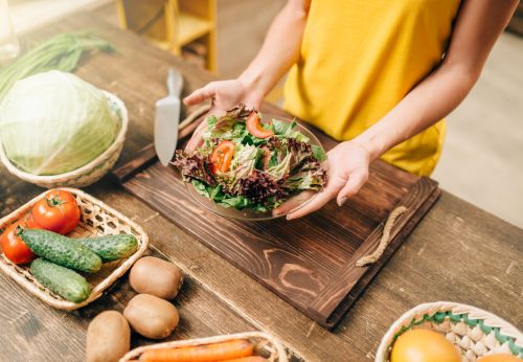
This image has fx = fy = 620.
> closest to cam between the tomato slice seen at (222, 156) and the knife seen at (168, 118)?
the tomato slice
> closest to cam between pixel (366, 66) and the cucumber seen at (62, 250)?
the cucumber seen at (62, 250)
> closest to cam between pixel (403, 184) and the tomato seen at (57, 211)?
the tomato seen at (57, 211)
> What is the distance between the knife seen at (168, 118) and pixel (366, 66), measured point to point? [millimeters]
342 millimeters
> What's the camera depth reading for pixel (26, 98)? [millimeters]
906 millimeters
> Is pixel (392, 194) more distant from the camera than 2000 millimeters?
no
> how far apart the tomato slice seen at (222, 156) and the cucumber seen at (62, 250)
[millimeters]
258 millimeters
